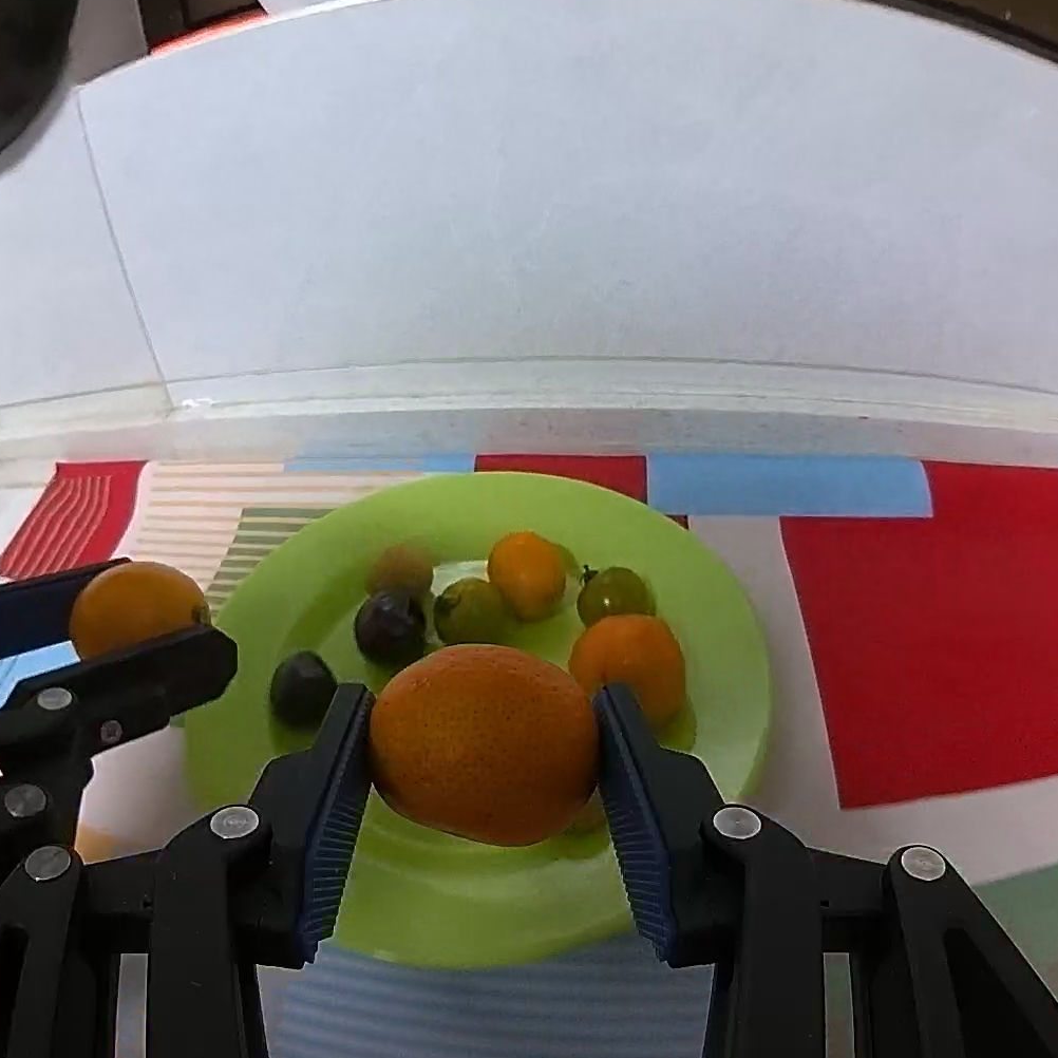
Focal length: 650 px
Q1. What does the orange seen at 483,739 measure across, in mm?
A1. 38 mm.

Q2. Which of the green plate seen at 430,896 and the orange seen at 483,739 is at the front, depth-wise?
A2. The orange.

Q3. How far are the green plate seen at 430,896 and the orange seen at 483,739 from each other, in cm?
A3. 11.0 cm.

